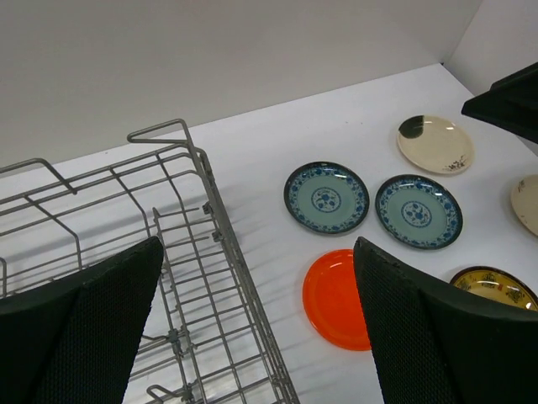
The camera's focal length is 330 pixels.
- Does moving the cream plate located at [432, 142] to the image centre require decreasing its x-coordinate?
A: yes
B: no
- A
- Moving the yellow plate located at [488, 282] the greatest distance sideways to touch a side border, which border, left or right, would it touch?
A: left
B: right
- A
